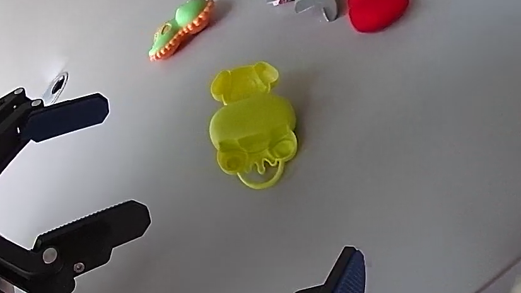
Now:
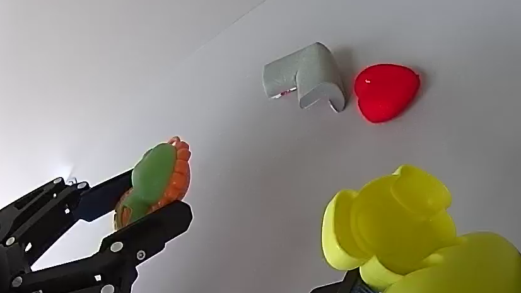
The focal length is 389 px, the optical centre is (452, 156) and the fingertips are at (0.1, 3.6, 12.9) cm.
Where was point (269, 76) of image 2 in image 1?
out of view
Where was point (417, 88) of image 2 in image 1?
[406, 8]
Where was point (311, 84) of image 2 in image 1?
out of view
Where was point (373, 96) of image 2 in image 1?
[363, 9]
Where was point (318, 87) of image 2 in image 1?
out of view
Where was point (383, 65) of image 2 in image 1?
out of view
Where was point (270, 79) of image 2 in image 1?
out of view
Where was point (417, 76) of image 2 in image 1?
out of view
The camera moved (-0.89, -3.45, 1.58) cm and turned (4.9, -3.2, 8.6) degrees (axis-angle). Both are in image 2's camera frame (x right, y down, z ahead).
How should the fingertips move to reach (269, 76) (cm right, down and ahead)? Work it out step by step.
Match in image 1: out of view, so can't triangulate
Estimated depth ≈ 27.8 cm
Right of the camera ≈ -14.5 cm
Down from the camera ≈ -6.3 cm
From the fingertips = (right, down, depth) − fingertips = (-14.5, -6.3, 27.8) − (0.1, 3.6, 12.9) = (-14.6, -9.9, 14.9) cm
If I closed now, would that point be between the fingertips? no
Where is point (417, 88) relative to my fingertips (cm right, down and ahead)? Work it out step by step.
Match in image 1: (406, 8)
Lens distortion: too large to triangulate
Estimated depth ≈ 26.6 cm
Right of the camera = (x − centre x) × depth / focal length = (417 − 452) × 26.6 / 389 = -2.4 cm
Down from the camera = (y − centre y) × depth / focal length = (88 − 156) × 26.6 / 389 = -4.6 cm
From the fingertips = (right, down, depth) − fingertips = (-2.4, -4.6, 26.6) − (0.1, 3.6, 12.9) = (-2.5, -8.2, 13.7) cm
If I closed now, would that point be between the fingertips? no
